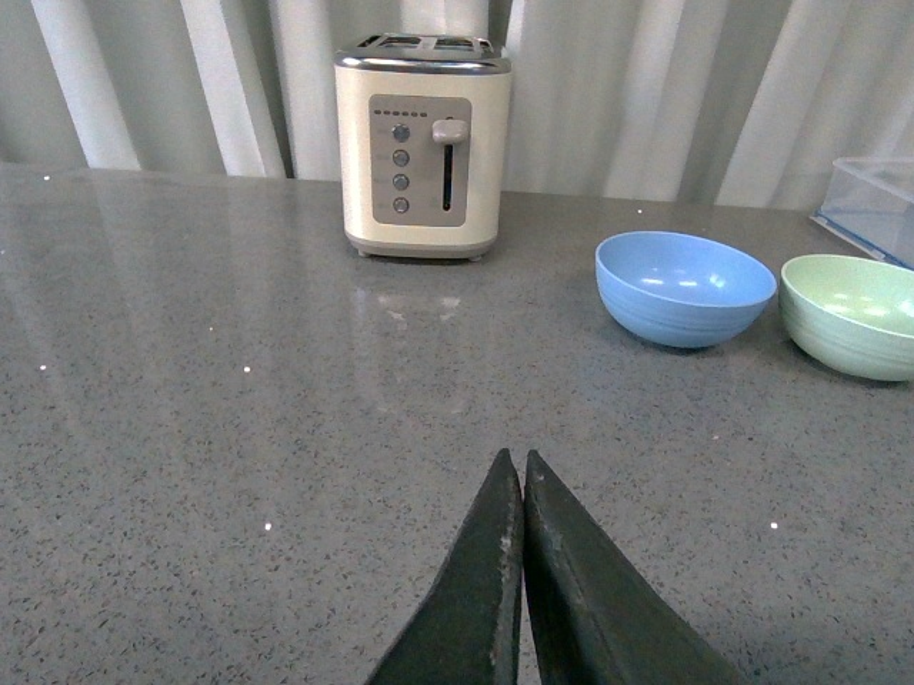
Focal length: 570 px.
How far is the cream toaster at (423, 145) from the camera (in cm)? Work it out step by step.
Actual span ~ 14.2 cm
Endpoints: (339, 142), (504, 149)
Span in the image = sqrt((504 - 339)**2 + (149 - 142)**2) = 165 px
Depth = focal length * actual span / span in the image = 570 * 14.2 / 165 = 49.1 cm
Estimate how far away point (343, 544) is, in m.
0.275
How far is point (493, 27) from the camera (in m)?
0.678
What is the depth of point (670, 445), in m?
0.347
